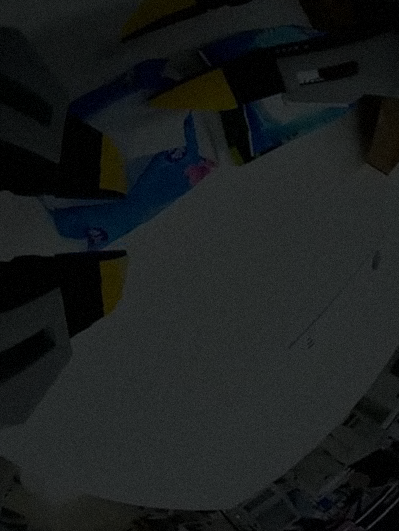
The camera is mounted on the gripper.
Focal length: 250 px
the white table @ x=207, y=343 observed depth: 267 millimeters.
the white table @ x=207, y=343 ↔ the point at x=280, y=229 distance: 150 millimeters.
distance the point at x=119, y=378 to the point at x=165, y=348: 61 millimeters.
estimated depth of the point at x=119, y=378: 234 millimeters.
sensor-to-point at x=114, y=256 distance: 98 millimeters.
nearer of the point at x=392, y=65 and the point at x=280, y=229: The point at x=392, y=65.
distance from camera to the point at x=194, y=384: 278 millimeters.
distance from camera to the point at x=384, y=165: 261 millimeters.
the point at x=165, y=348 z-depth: 246 millimeters.
